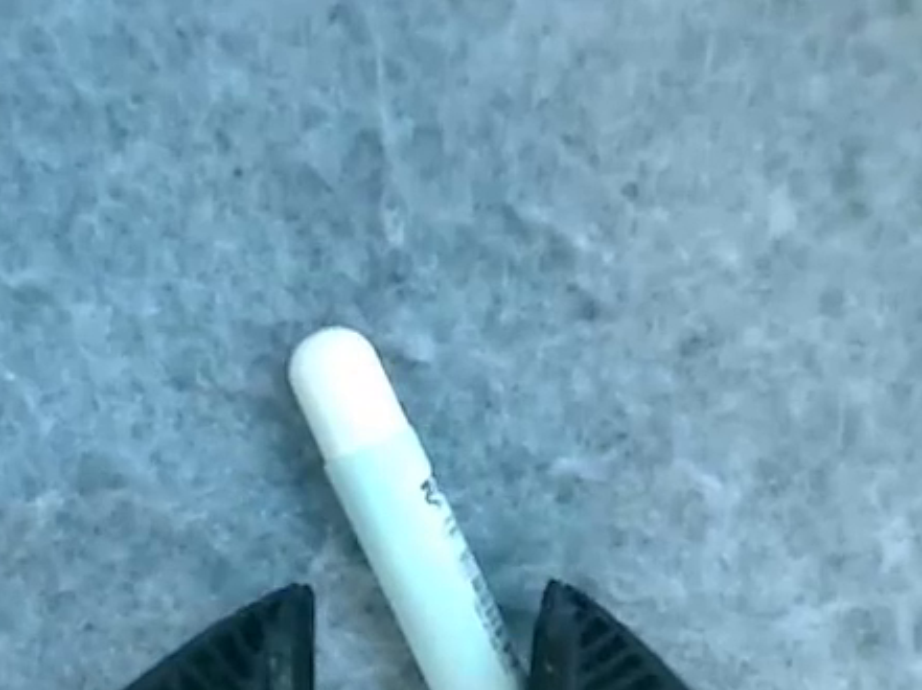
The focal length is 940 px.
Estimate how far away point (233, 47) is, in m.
0.12
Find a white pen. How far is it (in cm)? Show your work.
Pixel: (389, 484)
Edges: (404, 637), (494, 602)
Size in pixels = sqrt((494 - 404)^2 + (637 - 602)^2) = 97 px
Actual size ≈ 1.2 cm
Depth = focal length * actual size / size in pixels = 940 * 1.2 / 97 = 11.6 cm
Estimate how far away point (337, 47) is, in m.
0.12
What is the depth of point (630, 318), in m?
0.12
